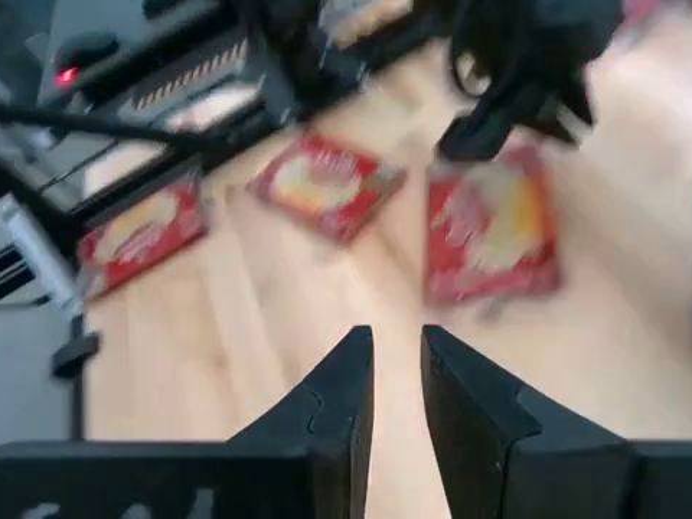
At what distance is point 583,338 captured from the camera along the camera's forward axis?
328 millimetres

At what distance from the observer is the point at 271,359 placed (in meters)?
0.404

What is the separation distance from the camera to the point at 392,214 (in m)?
0.458

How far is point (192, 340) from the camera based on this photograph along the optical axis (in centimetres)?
44.7

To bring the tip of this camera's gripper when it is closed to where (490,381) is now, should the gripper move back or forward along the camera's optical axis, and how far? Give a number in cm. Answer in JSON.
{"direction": "back", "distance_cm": 3.4}

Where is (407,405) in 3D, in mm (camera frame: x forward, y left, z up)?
(342, -45, -107)

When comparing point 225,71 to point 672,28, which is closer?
point 672,28

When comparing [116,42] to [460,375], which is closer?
[460,375]

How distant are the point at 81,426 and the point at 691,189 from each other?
56.8 centimetres

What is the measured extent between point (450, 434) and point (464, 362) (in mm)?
13

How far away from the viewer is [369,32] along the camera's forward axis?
641 mm

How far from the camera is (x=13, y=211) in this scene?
53.8 centimetres

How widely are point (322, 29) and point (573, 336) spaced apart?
458 mm

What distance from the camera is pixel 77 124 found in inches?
20.42

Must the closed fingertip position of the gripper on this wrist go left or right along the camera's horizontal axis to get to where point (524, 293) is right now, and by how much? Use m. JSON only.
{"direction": "right", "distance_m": 0.127}

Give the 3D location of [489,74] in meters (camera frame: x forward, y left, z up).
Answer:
(0.333, -0.103, 0.133)

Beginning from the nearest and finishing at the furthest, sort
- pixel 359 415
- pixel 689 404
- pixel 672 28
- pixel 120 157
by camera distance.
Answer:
pixel 359 415
pixel 689 404
pixel 672 28
pixel 120 157

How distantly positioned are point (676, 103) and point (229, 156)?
0.485 meters

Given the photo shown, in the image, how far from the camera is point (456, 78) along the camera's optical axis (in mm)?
350

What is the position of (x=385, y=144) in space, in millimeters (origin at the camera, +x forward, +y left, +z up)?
(522, -45, 128)

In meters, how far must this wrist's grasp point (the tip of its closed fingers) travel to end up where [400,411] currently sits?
0.251

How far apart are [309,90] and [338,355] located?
1.784 feet

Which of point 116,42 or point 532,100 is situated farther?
point 116,42

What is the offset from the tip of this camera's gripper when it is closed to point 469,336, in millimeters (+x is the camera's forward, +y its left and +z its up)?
(249, -82, -40)

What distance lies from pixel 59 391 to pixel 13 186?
0.238 metres

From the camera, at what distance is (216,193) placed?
56.7cm

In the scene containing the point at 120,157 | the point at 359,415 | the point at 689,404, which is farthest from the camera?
the point at 120,157
